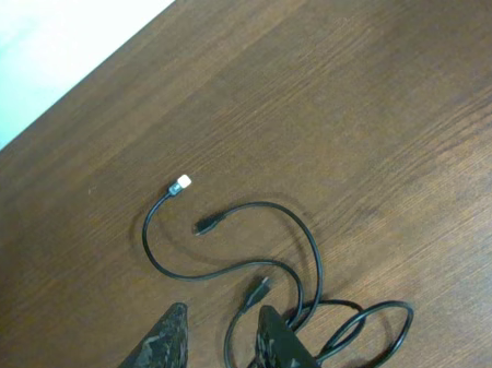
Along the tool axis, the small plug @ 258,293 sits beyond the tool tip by 10.1 in.
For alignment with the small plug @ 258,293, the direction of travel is right.
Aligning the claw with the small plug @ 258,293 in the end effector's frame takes 1.4 in to the right and 8.4 in down.
